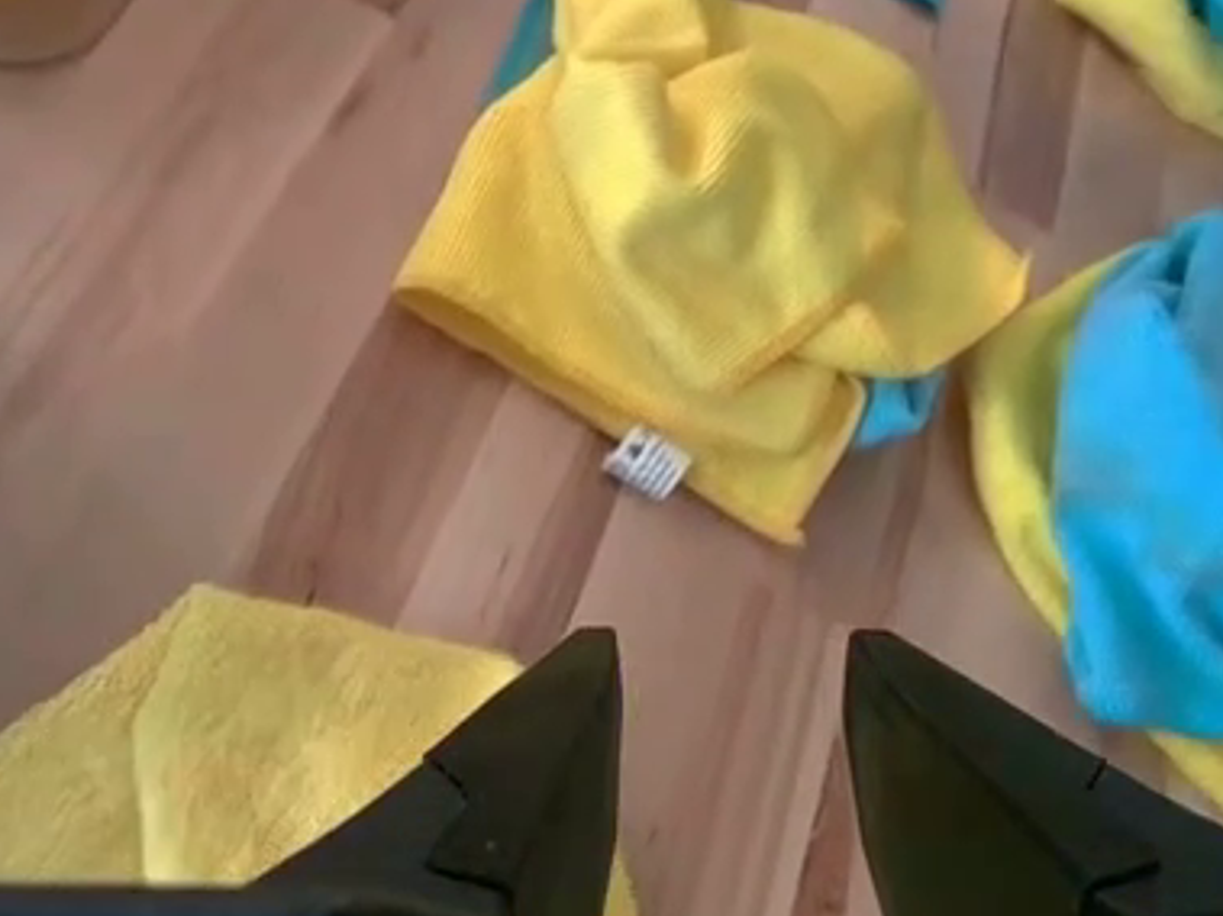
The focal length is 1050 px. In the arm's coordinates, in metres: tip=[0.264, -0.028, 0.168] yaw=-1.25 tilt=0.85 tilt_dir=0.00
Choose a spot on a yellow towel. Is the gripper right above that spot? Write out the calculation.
Yellow towel: pixel (224, 769)
Going straight down, the gripper lands at: (448, 871)
Gap right in the image ≈ -0.056 m
Gap up in the image ≈ 0.016 m
Image right, in the arm's axes = (cos(yaw), sin(yaw)) = (cos(-1.25), sin(-1.25)) = (0.315, -0.949)
Image up, in the arm's axes = (-sin(yaw), cos(yaw)) = (0.949, 0.315)
Move = gap right · image right + gap up · image up = -0.056 · (0.315, -0.949) + 0.016 · (0.949, 0.315) = (-0.002, 0.058) m
New position = tip + move = (0.264, -0.028) + (-0.002, 0.058) = (0.262, 0.030) m
Length of the move = √((-0.002)² + 0.058²) = 0.058 m
Lined up (within 0.02 m)? 0.058 ≥ 0.02, so no
